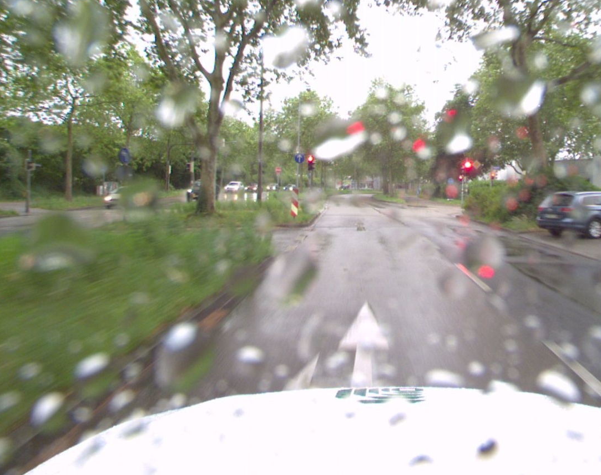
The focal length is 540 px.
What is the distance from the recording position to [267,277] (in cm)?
1018

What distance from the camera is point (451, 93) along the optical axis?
69179 mm

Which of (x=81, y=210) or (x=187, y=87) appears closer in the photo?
(x=187, y=87)

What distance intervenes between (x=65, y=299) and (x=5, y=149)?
3975 centimetres

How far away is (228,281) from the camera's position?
7630 mm

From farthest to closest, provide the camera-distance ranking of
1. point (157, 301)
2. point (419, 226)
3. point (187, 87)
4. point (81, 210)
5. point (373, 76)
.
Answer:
point (373, 76)
point (81, 210)
point (187, 87)
point (419, 226)
point (157, 301)

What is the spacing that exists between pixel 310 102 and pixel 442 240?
167 feet

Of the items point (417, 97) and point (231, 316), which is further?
point (417, 97)

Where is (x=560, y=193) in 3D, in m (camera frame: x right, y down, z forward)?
(8.36, -1.37, 16.22)

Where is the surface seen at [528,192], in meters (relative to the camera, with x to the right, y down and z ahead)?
(8.96, -1.70, 19.96)

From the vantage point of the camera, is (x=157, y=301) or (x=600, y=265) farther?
(x=600, y=265)

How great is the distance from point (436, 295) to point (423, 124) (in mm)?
71014

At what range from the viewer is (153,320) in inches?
212

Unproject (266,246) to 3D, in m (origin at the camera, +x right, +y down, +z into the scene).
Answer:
(-0.59, 0.15, 10.87)

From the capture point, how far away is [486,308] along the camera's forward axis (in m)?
6.59

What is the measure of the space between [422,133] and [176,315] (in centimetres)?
6034

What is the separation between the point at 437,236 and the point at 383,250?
3944 millimetres

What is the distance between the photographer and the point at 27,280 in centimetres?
726

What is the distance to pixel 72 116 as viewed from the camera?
38500 millimetres

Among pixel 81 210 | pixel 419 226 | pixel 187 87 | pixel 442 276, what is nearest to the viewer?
pixel 442 276

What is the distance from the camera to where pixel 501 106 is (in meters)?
51.1

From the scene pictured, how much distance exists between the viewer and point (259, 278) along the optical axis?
9.36 m

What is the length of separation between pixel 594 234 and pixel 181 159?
67315 mm
